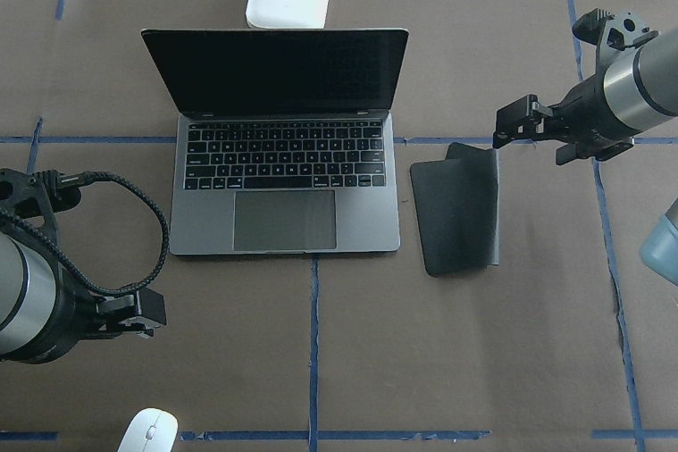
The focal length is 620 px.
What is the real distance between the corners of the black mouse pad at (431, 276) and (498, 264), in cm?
9.1
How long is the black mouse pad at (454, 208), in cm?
19.3
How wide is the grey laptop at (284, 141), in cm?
31.1
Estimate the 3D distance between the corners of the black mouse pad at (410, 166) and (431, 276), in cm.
16.3
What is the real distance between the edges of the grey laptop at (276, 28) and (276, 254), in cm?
34.9
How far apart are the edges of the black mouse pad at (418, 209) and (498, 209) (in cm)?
10.8
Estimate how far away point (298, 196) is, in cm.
85.8
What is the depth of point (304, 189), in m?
0.859
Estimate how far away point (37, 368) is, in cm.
78.3
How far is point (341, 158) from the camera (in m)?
0.880
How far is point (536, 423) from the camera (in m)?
0.764
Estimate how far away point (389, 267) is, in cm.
83.0
